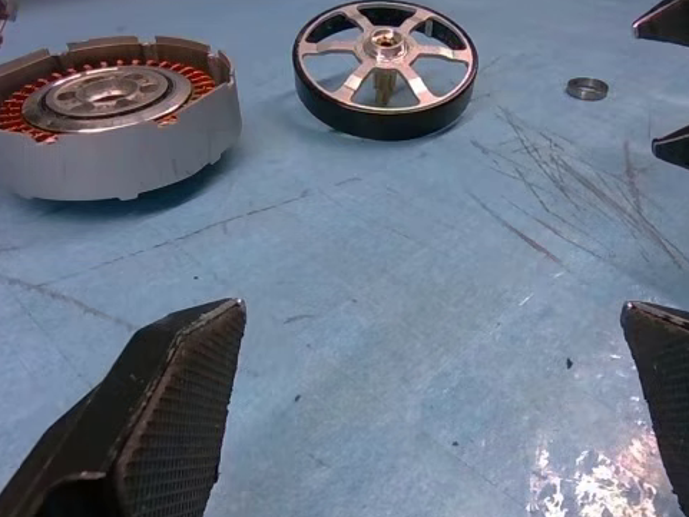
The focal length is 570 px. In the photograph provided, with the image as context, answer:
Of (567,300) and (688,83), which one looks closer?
(567,300)

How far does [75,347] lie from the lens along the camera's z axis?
171 millimetres

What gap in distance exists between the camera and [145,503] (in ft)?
0.216

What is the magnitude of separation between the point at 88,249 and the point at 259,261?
6.1 centimetres

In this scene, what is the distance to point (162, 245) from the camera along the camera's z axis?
207mm

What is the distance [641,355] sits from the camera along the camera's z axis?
0.094m

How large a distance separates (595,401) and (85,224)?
0.186 meters

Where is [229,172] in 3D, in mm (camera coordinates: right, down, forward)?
(-48, -36, 246)

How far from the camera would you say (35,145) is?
0.643ft

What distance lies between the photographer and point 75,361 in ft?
0.545

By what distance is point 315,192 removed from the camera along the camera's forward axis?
0.235 meters

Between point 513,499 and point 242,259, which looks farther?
point 242,259

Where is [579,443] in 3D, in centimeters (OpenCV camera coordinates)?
(6.1, 4.8, 14.1)

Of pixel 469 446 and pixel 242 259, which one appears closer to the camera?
pixel 469 446

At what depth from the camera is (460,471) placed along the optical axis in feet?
0.444

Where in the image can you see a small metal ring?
[586,89]

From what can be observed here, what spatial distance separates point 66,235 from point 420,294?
13.0 centimetres

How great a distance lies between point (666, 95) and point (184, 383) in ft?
1.037
